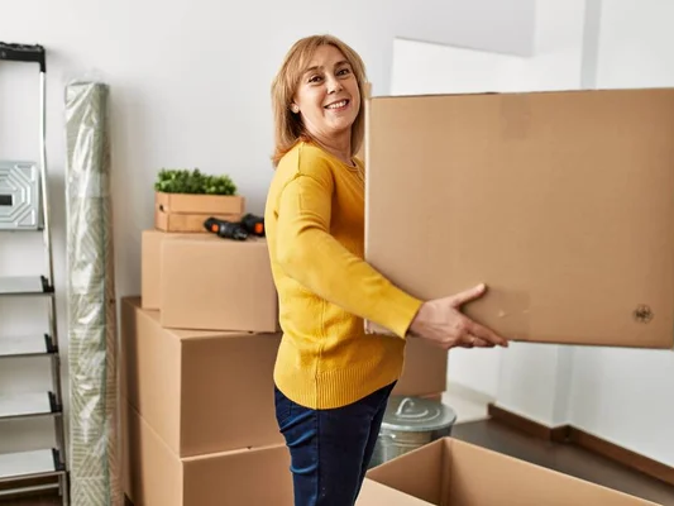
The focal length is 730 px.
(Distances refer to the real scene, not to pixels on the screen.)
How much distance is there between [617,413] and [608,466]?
0.80 feet

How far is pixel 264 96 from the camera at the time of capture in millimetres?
2955

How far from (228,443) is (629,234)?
151cm

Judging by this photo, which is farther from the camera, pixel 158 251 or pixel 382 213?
pixel 158 251

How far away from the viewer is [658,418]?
125 inches

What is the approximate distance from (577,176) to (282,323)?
63 cm

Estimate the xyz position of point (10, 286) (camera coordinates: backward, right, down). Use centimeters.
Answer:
(-244, -110, 11)

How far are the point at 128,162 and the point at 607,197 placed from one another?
77.8 inches

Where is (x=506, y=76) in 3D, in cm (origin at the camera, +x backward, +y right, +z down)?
(-389, 90, -94)

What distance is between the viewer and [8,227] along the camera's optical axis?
7.96ft

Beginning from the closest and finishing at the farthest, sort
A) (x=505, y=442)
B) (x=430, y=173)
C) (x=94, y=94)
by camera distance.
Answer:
1. (x=430, y=173)
2. (x=94, y=94)
3. (x=505, y=442)

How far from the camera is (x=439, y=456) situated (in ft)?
7.10

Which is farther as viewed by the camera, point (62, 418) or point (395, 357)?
point (62, 418)

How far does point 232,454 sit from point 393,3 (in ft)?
6.73

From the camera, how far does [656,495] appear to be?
9.82 feet

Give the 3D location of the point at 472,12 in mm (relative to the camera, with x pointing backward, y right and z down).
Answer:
(-3432, 635, -1132)

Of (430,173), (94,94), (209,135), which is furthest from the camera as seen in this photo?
(209,135)

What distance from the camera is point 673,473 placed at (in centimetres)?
311

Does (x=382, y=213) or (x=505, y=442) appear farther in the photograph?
(x=505, y=442)

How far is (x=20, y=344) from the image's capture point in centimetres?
246

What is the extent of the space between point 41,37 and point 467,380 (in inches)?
117

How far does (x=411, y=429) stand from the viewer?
2.45m

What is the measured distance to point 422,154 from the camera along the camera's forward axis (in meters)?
1.23
